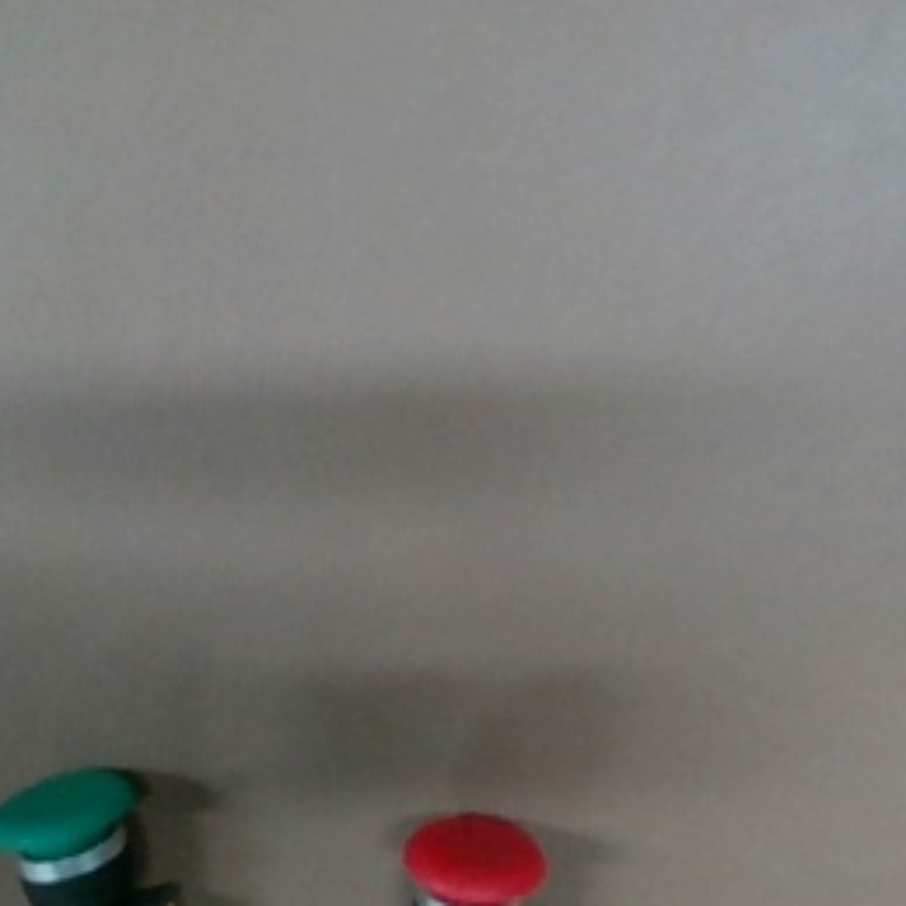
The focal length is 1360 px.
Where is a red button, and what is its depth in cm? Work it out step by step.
Pixel: (473, 862)
Edge pixels: (409, 873), (540, 851)
Apparent size = sqrt((540 - 409)^2 + (873 - 851)^2) = 133 px
Physical size ≈ 3.6 cm
Depth = focal length * physical size / apparent size = 1360 * 3.6 / 133 = 36.8 cm
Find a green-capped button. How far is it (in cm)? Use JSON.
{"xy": [61, 816], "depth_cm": 36.0}
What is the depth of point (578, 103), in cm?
34.7
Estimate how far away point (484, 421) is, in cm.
36.3
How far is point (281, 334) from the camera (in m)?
0.361
